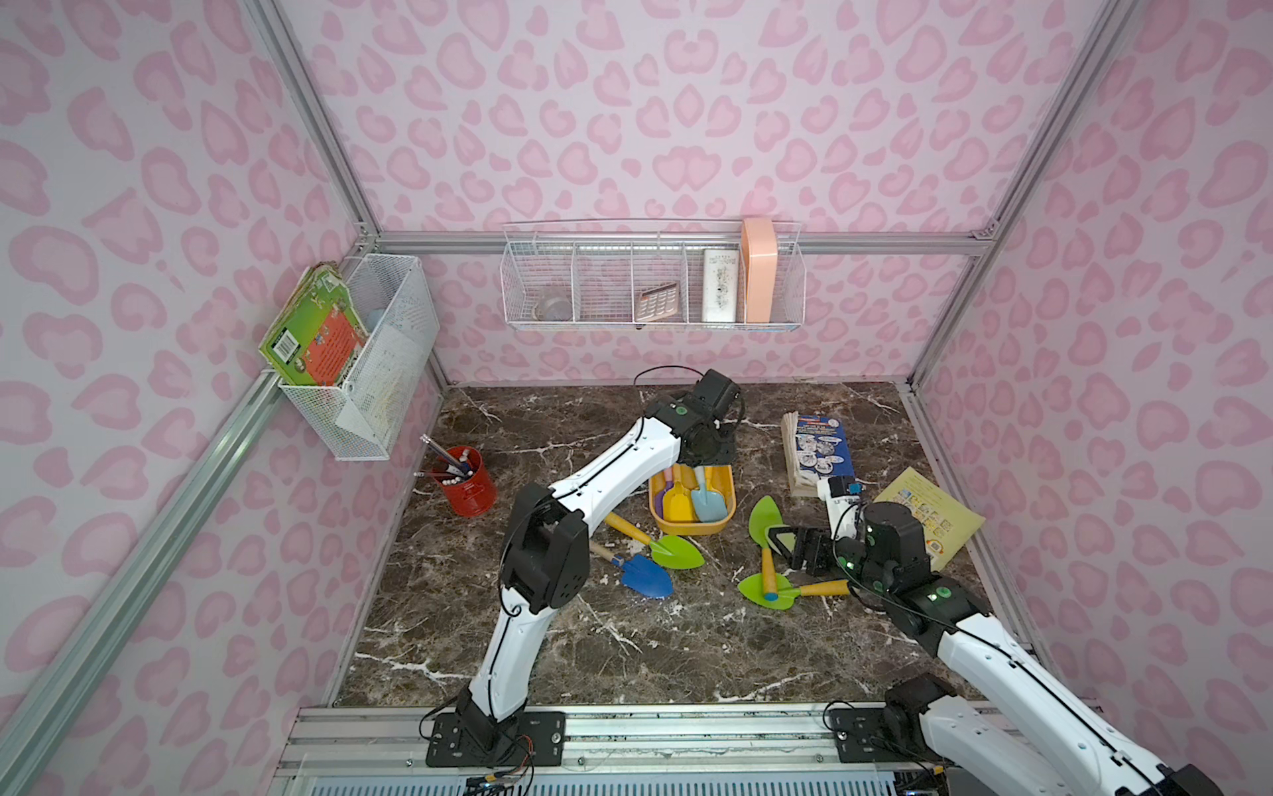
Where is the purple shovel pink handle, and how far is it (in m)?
(660, 498), 1.006 m
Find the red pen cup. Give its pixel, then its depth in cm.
(459, 470), 97.0 cm
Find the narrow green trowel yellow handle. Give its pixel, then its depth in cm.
(766, 514), 98.7 cm
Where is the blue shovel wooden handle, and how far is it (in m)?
(642, 574), 0.918 m
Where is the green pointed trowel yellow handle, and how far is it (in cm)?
(669, 550), 94.6 cm
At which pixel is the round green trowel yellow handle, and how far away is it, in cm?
(753, 586), 89.4 cm
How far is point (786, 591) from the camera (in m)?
0.890
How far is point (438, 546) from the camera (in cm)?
96.3
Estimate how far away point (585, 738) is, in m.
0.765
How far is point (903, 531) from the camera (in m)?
0.595
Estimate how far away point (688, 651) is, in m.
0.833
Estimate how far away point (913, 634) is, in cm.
57.2
